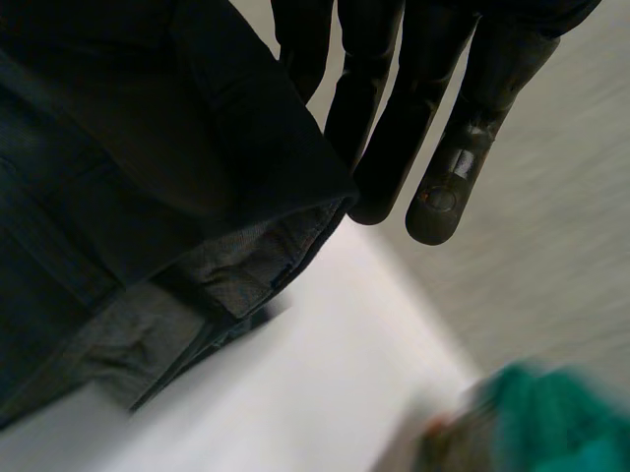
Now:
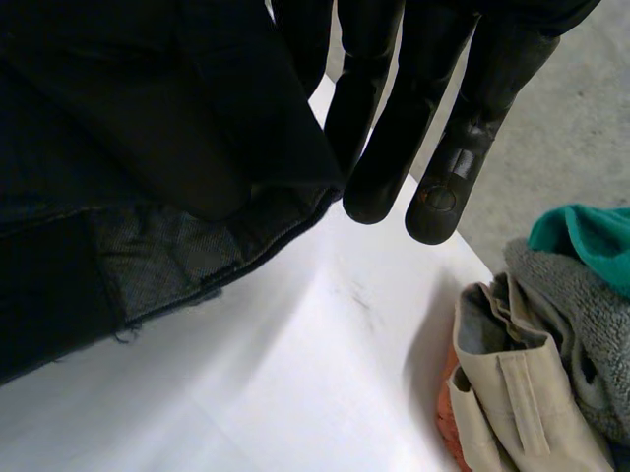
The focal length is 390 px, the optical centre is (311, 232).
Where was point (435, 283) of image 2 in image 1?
[405, 410]
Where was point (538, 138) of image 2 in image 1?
[527, 261]
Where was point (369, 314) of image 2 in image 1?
[312, 459]
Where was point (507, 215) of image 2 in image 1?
[496, 332]
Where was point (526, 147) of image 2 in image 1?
[514, 269]
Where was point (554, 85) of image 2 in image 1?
[542, 214]
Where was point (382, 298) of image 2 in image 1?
[332, 438]
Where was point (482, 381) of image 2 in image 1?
out of view
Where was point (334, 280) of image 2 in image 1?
[279, 423]
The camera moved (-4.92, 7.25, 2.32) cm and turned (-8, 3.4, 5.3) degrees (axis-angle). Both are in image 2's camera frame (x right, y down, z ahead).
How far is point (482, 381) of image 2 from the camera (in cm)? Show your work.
Match in image 1: out of view, so can't triangulate
Depth: about 23.9 cm
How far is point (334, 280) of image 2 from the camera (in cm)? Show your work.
Match in image 1: (279, 423)
Lens distortion: small
Without the rotation = (279, 423) rotated by (8, -3.4, -5.3) degrees = (273, 363)
Shift in y = 363 - 280 = 83 px
Pixels from centre = 363 - 232 = 131 px
Depth = (focal length * move down - pixels from centre * move ahead) / shift = (390 * 7.25 - 131 * 2.32) / 83 = (2827.5 - 303.92) / 83 = 2523.58 / 83 = 30.4 cm
